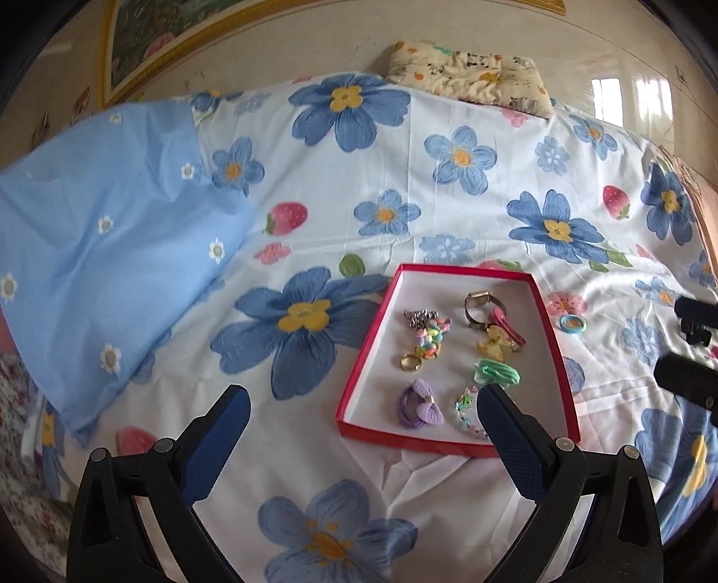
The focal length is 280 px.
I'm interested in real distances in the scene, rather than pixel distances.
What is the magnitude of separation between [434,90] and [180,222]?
0.66 metres

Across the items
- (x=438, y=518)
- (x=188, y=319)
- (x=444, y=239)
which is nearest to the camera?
(x=438, y=518)

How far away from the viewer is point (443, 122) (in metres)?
0.51

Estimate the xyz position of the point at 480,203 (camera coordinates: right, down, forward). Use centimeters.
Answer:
(27.2, -24.2, 57.3)

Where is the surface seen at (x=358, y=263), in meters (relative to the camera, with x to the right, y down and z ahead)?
(-0.010, -0.083, 0.517)

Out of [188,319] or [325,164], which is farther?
[325,164]

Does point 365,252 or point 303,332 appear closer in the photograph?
point 303,332

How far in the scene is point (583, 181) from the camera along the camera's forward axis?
0.51m

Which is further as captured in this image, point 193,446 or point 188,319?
point 188,319

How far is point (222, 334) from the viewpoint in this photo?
1.227 feet

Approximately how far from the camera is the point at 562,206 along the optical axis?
54.9 cm

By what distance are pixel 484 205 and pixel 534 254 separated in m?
0.18

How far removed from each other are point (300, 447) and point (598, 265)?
2.076 ft

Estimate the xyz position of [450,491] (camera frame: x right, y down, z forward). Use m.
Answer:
(0.068, 0.144, 0.174)

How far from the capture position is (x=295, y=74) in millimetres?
623

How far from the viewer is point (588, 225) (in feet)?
1.71

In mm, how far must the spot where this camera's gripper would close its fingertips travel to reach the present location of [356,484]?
126

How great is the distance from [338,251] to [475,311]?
1.001 feet

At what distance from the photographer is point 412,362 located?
0.29 m

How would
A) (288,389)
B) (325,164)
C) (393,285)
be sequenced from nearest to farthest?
(288,389) < (393,285) < (325,164)

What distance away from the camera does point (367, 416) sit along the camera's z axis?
0.799 ft

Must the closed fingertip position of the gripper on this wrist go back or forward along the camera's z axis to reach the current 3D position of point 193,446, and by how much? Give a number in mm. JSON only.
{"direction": "back", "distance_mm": 67}

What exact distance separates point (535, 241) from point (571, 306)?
0.741ft

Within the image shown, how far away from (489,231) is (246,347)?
533mm

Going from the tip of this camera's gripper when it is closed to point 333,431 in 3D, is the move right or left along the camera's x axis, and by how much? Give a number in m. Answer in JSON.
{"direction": "left", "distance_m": 0.028}

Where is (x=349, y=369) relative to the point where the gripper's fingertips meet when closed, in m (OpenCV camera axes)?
(-0.015, 0.033, 0.165)

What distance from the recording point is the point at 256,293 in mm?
463
